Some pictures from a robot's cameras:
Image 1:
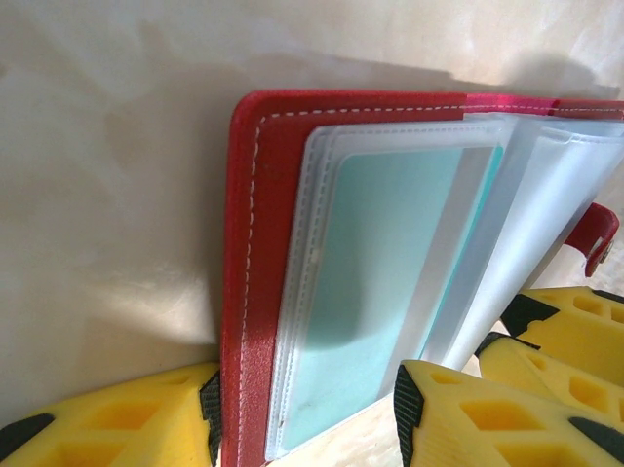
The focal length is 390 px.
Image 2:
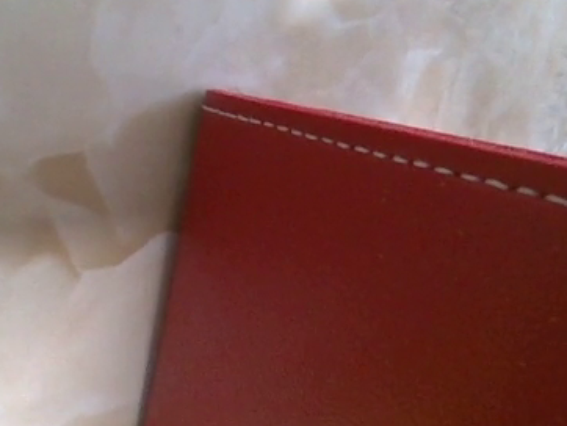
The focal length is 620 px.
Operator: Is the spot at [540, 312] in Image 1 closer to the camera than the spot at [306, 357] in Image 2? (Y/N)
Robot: N
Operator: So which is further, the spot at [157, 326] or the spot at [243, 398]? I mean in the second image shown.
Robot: spot at [157, 326]
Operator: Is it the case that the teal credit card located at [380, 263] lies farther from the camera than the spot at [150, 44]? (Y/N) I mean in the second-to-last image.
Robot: Y
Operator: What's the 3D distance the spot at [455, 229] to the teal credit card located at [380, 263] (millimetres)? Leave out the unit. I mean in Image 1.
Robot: 27
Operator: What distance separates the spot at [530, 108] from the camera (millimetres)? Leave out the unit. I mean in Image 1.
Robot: 103
